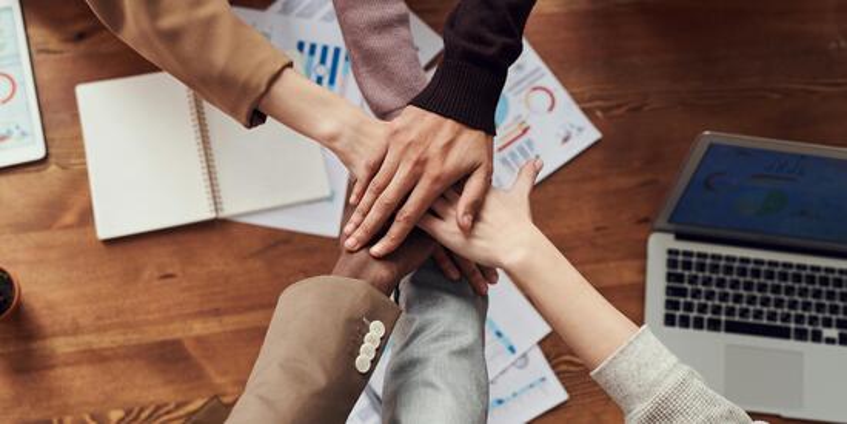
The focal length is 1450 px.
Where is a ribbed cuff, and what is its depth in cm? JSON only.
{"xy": [464, 94], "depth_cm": 155.0}
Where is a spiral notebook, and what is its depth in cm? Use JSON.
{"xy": [185, 159], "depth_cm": 169.7}
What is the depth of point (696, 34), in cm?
175.3
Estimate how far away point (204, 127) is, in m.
1.710
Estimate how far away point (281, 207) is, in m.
1.699
